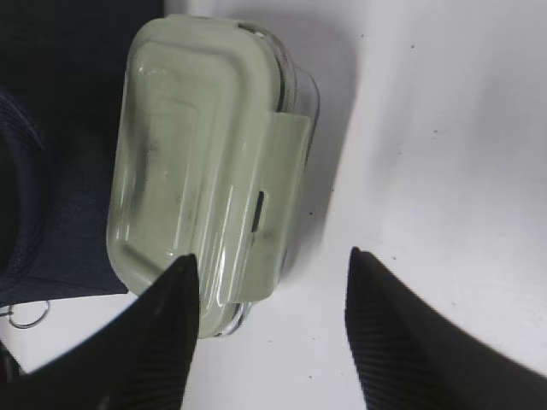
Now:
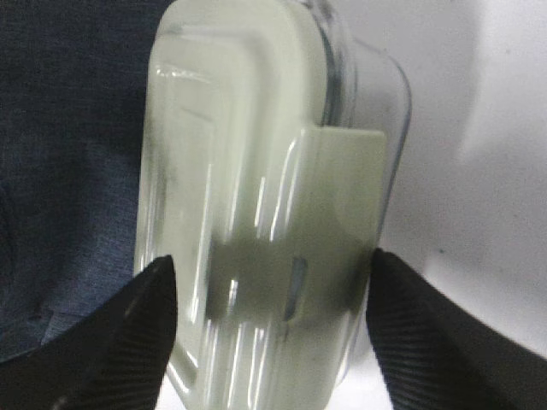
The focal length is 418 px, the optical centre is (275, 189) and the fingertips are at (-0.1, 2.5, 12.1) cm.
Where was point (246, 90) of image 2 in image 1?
[227, 88]
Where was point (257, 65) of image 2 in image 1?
[235, 73]
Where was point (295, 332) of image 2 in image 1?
[258, 239]
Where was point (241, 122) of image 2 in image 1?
[223, 109]
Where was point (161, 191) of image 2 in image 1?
[142, 159]
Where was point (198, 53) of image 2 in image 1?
[182, 58]
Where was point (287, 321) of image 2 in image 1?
[253, 232]
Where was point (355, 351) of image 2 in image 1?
[284, 266]
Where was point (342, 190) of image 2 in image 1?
[287, 151]
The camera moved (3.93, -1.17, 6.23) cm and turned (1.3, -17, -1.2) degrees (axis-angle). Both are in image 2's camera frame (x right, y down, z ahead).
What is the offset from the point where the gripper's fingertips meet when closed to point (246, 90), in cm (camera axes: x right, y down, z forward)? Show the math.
Same point in image 1: (227, 88)
Lens distortion: small
With the camera's turn undone = (227, 88) rotated by (-1.3, 17, 1.2) degrees = (354, 97)
Shift in x = 354 - 246 = 108 px
Pixels from centre = 354 - 275 = 79 px
Depth = (focal length × move right - pixels from centre × move ahead) / shift = (418 × 3.93 - 79 × 6.23) / 108 = (1642.74 - 492.17) / 108 = 1150.57 / 108 = 10.7 cm
Right of the camera = (x - centre x) × depth / focal length = (246 - 275) × 10.7 / 418 = -0.7 cm
Down from the camera = (y - centre y) × depth / focal length = (90 - 189) × 10.7 / 418 = -2.5 cm
Offset = (right, down, depth) - fingertips = (-0.7, -2.5, 10.7) - (-0.1, 2.5, 12.1) = (-0.6, -5.0, -1.4) cm
Between the fingers? no
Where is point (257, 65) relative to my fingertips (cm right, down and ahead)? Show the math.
Same point in image 1: (235, 73)
Lens distortion: small
With the camera's turn undone = (235, 73) rotated by (-1.3, 17, 1.2) degrees = (363, 82)
Shift in x = 363 - 257 = 106 px
Pixels from centre = 363 - 275 = 88 px
Depth = (focal length × move right - pixels from centre × move ahead) / shift = (418 × 3.93 - 88 × 6.23) / 106 = (1642.74 - 548.24) / 106 = 1094.5 / 106 = 10.3 cm
Right of the camera = (x - centre x) × depth / focal length = (257 - 275) × 10.3 / 418 = -0.4 cm
Down from the camera = (y - centre y) × depth / focal length = (65 - 189) × 10.3 / 418 = -3.1 cm
Offset = (right, down, depth) - fingertips = (-0.4, -3.1, 10.3) - (-0.1, 2.5, 12.1) = (-0.3, -5.6, -1.8) cm
Between the fingers? no
